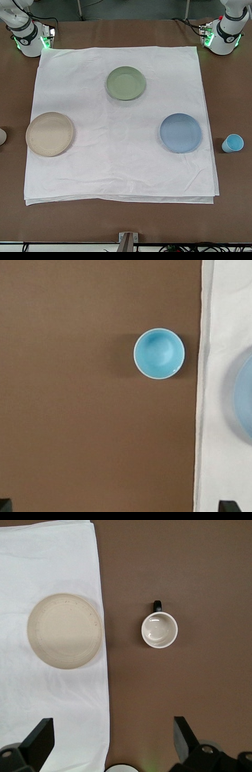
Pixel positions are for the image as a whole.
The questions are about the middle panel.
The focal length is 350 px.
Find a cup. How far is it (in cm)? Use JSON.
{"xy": [158, 353], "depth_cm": 59.4}
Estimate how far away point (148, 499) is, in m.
0.65
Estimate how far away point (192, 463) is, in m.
0.63
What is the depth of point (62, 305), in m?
0.60
